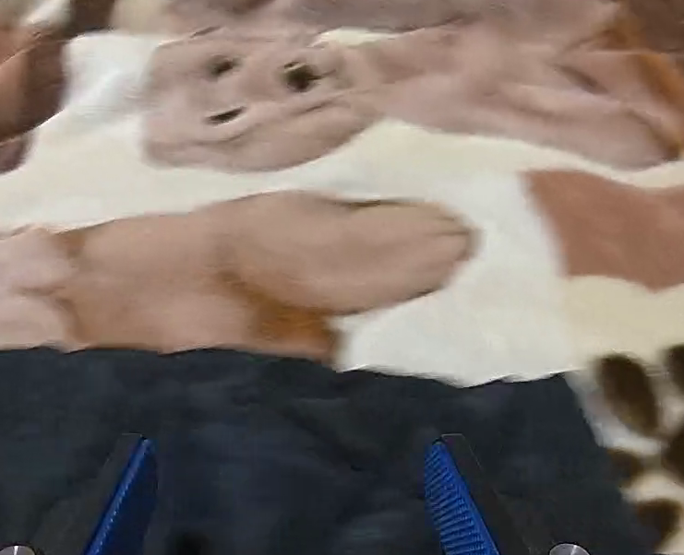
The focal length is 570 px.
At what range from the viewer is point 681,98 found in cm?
41.9

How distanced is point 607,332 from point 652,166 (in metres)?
0.178

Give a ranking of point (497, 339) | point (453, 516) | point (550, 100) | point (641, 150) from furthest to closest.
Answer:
point (550, 100)
point (641, 150)
point (497, 339)
point (453, 516)

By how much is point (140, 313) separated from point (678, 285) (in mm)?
308

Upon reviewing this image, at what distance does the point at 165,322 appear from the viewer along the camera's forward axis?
0.983 ft

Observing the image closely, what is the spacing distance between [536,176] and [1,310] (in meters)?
0.369

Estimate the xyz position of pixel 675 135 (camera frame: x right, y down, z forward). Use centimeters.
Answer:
(26.8, -11.5, 38.9)

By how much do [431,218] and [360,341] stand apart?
105 millimetres

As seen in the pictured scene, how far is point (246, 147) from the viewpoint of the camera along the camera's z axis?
0.423 m

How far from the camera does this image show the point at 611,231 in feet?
1.061

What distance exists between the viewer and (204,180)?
0.404 meters

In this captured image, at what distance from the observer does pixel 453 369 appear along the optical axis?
0.880 feet

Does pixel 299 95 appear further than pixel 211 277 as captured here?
Yes

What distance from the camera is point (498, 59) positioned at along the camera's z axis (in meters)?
0.522

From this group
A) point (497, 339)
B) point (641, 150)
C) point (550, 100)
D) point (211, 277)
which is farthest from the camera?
point (550, 100)

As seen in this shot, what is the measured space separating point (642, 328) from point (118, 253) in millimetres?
311

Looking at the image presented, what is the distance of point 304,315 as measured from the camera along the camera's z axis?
0.971 ft

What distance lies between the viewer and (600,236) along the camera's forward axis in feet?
1.058

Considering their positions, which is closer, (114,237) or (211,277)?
(211,277)

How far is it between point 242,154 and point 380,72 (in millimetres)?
163

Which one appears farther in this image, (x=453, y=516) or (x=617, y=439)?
(x=617, y=439)

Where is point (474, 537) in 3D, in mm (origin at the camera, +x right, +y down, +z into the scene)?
(23, 43, 87)

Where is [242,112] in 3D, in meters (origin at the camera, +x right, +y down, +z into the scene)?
(-0.082, -0.139, 0.460)
